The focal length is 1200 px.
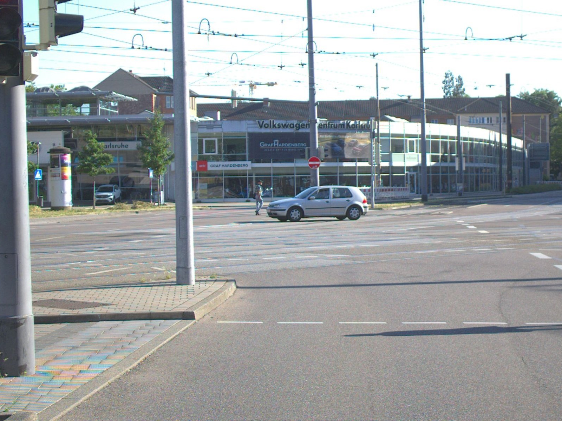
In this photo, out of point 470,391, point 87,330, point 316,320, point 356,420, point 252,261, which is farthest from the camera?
point 252,261

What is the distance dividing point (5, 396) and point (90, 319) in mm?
4644

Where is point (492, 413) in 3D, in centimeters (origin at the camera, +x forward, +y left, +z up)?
(817, -144, -137)

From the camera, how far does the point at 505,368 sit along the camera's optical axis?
10206 mm

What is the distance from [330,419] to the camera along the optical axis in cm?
793

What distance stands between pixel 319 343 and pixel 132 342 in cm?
182

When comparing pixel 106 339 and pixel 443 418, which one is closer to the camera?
pixel 443 418

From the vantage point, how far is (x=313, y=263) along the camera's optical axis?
22.5 m

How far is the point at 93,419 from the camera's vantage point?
7938mm

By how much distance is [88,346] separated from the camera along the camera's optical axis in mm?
11354

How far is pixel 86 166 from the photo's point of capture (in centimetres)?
7556

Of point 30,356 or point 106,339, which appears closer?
point 30,356

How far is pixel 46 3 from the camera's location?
9279mm

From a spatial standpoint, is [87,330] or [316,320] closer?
[87,330]

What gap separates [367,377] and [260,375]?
2.90 feet

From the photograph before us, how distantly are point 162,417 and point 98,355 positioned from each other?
290 cm

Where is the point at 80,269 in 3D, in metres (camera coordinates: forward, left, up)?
(21.57, 3.59, -1.06)

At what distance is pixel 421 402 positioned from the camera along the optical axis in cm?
858

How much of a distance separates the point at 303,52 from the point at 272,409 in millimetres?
26992

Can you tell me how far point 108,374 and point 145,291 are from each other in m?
6.29

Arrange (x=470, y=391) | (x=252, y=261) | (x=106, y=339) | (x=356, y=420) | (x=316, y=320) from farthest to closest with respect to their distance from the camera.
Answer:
(x=252, y=261), (x=316, y=320), (x=106, y=339), (x=470, y=391), (x=356, y=420)

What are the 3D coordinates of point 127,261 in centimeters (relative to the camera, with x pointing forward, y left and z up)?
(2356, 300, -100)

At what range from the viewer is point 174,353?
10854mm
